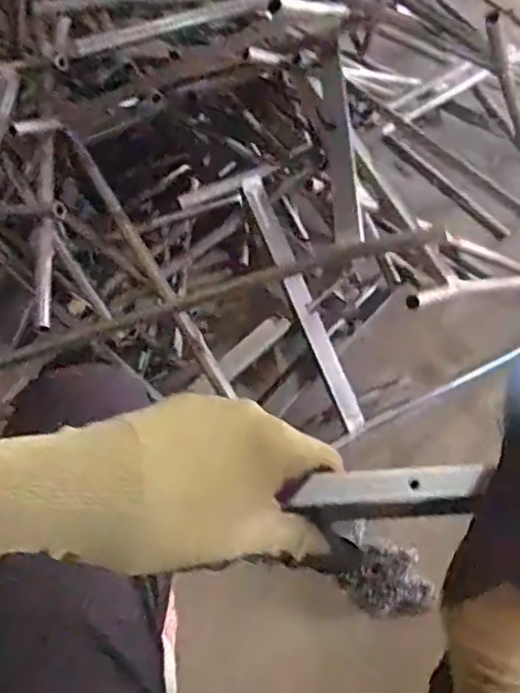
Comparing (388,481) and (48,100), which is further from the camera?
(48,100)

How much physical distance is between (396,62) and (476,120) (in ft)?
0.84

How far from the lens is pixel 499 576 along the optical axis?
0.24m

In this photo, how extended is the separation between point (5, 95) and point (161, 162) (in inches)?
10.32

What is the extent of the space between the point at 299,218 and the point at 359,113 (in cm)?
19.7

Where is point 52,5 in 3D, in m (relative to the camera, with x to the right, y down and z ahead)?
(-0.313, -0.517, 0.928)

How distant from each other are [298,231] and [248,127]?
31.6cm

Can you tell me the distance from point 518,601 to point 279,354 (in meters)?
0.80

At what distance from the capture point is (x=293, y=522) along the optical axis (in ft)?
0.87

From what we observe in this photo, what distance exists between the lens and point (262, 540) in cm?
26.2

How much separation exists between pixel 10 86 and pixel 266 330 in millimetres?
518

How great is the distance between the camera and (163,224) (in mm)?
1045

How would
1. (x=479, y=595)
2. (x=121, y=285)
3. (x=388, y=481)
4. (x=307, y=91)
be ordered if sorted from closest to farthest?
(x=479, y=595) < (x=388, y=481) < (x=307, y=91) < (x=121, y=285)

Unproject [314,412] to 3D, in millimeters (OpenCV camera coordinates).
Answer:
(83, 99, 929)

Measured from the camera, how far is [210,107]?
1032 mm

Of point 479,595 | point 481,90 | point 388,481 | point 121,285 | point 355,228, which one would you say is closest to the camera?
point 479,595

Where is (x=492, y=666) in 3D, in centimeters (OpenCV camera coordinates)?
(9.6, 13.2, 25.5)

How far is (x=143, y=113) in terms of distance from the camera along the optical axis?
102.0 cm

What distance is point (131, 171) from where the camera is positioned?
3.476ft

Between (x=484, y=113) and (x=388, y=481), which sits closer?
(x=388, y=481)

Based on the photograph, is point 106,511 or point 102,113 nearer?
point 106,511

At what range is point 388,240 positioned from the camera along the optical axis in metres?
0.65

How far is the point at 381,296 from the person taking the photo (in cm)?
91.4
